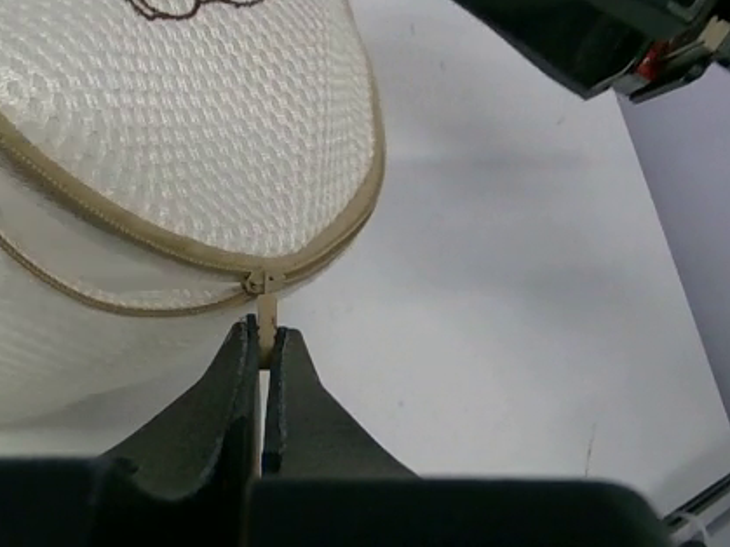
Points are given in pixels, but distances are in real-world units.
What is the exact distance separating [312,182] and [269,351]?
0.063 meters

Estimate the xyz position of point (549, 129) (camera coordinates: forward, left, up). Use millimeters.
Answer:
(605, -159, 125)

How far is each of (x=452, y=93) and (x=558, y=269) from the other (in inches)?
6.30

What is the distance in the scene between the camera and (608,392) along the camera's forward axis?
54.7cm

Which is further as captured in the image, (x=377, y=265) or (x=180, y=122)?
(x=377, y=265)

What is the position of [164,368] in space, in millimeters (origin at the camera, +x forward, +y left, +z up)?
(307, 92, -44)

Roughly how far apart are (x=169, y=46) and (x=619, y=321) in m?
0.509

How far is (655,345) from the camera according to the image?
615mm

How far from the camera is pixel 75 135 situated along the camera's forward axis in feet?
0.456

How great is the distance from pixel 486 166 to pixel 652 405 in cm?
24.4

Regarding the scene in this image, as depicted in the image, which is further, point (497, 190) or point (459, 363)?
point (497, 190)

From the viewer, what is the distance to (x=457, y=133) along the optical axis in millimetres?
515

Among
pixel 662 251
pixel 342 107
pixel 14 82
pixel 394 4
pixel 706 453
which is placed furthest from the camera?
pixel 662 251

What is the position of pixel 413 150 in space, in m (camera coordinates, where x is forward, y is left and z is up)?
(0.475, -0.033, 0.085)

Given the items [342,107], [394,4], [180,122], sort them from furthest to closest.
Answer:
1. [394,4]
2. [342,107]
3. [180,122]

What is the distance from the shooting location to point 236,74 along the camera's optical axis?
167mm

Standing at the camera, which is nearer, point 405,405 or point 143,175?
point 143,175

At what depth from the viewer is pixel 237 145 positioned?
163mm

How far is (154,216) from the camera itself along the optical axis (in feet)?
0.487

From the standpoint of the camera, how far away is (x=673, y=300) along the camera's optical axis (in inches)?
26.06

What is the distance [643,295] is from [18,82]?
1.931 feet

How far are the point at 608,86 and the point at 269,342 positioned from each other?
0.204 metres

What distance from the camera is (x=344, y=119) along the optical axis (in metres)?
0.189
